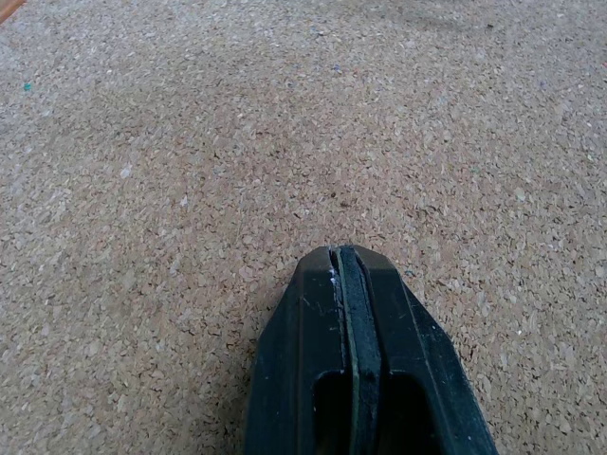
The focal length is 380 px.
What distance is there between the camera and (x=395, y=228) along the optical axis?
112 millimetres

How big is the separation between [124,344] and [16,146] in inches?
3.44

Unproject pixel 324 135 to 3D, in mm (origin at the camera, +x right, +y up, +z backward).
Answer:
(7, 33, -130)

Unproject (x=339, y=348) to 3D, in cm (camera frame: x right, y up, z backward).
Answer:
(0.6, -2.0, -6.2)

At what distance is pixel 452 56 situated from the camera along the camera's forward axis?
5.83 inches

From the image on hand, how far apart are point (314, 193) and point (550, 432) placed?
8.7 cm

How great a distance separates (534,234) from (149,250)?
0.115 metres

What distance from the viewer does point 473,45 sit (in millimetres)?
151

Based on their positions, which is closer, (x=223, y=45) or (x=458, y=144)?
(x=458, y=144)

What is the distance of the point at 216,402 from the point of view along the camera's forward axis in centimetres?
9.1

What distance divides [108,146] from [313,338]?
10.8 cm

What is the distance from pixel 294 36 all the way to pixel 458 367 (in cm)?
14.3

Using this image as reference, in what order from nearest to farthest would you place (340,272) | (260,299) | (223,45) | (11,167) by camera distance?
(340,272)
(260,299)
(11,167)
(223,45)

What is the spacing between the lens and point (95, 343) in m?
0.098

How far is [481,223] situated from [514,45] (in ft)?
0.289

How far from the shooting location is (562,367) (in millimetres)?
93

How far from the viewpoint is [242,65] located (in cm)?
14.7

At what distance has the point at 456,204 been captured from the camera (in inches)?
4.57

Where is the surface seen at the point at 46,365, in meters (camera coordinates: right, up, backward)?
(-0.067, -0.036, -0.096)

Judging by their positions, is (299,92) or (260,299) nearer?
(260,299)

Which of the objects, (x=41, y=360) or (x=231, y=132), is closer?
(x=41, y=360)

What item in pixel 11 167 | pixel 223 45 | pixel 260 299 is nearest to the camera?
pixel 260 299

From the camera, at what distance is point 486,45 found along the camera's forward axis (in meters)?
0.151
